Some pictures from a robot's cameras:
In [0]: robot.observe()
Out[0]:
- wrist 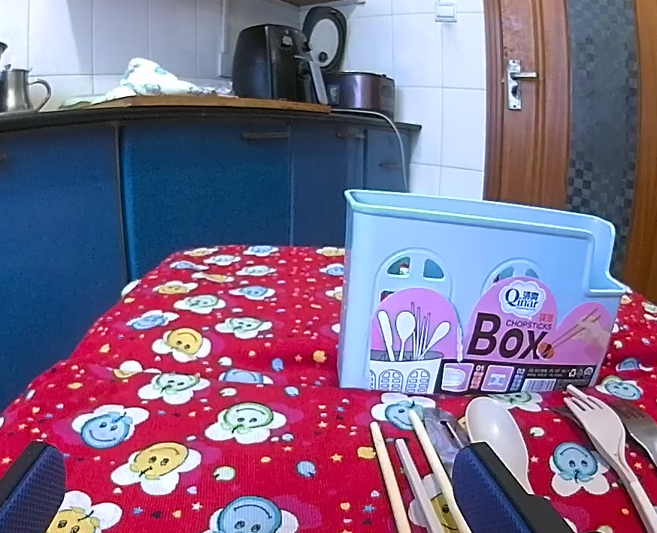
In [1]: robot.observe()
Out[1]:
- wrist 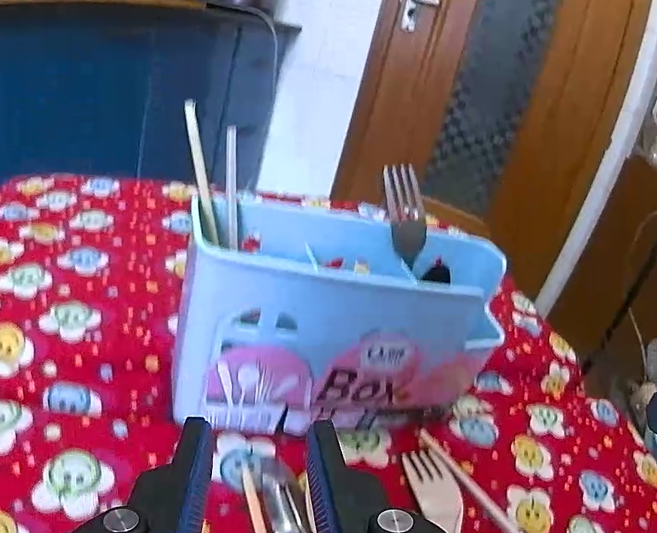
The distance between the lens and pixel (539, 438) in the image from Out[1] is 30 cm.
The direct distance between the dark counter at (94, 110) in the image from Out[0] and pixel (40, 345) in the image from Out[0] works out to 37 cm.
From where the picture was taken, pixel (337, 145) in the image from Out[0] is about 124 cm away.
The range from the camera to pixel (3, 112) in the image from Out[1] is 55 cm.
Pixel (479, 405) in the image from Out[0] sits 22 cm from the camera.
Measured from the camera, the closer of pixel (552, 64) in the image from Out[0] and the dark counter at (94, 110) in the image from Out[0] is the dark counter at (94, 110) in the image from Out[0].
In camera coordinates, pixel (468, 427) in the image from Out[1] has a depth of 29 cm.
